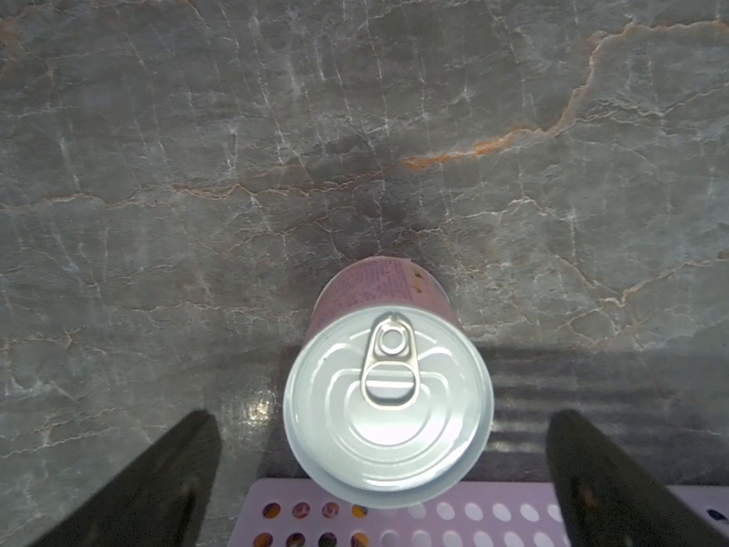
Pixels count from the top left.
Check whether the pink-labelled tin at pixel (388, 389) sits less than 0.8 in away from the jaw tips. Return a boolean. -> false
